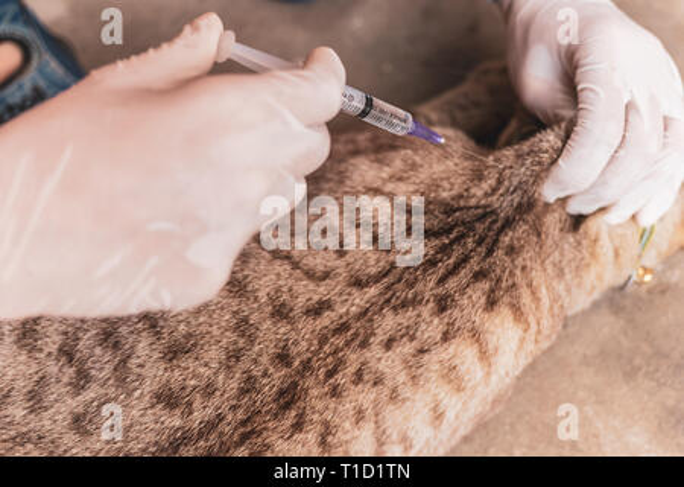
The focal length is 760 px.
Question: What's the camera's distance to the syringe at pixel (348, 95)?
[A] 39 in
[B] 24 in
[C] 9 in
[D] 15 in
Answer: D

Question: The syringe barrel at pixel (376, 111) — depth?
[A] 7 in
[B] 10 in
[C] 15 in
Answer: C

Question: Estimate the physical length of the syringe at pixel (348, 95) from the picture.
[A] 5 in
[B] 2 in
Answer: A

